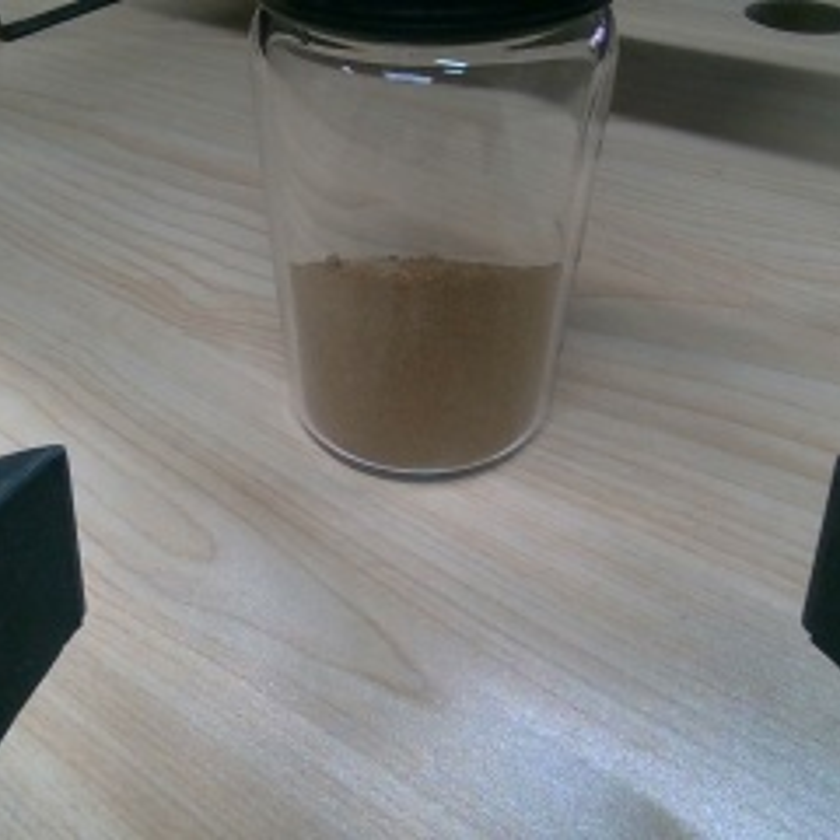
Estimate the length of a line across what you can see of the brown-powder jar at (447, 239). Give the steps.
Physical size: about 4.5 cm
Edges: (274, 239), (582, 239)
Size in the image = 582 - 274 = 308 px
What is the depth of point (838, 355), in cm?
14.7
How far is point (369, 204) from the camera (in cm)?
9.6
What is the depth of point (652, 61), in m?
0.25
